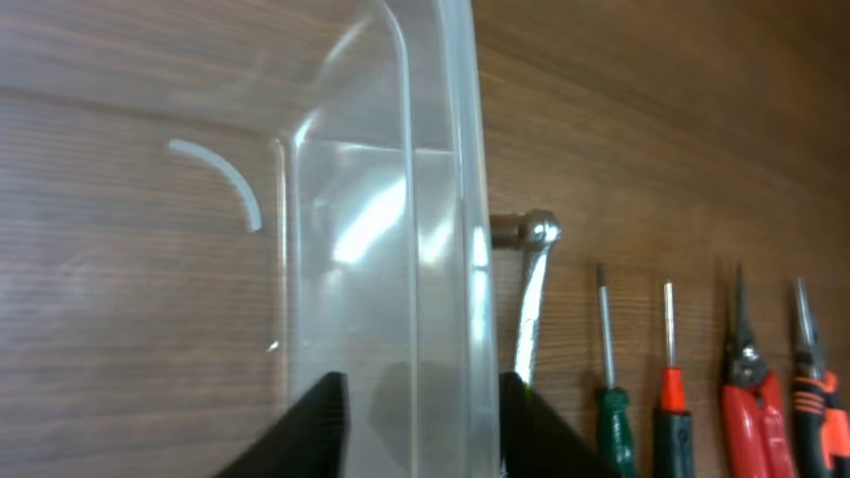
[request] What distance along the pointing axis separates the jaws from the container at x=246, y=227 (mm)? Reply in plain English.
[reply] Moving straight along its axis, the tool tip reaches the level of the container at x=246, y=227 after 67 millimeters.
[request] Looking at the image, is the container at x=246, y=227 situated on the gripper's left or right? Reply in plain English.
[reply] Aligning the TCP with the container at x=246, y=227 requires a shift to the left.
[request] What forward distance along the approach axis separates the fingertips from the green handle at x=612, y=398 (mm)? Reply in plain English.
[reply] The approach depth from the fingertips to the green handle at x=612, y=398 is about 88 millimeters.
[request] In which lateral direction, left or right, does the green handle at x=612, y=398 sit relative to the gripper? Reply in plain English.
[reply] Relative to my fingers, the green handle at x=612, y=398 is on my right.
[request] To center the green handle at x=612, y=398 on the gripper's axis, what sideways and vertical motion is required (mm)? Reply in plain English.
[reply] The alignment correction needed for the green handle at x=612, y=398 in the gripper frame is 95 millimeters to the right and 95 millimeters down.
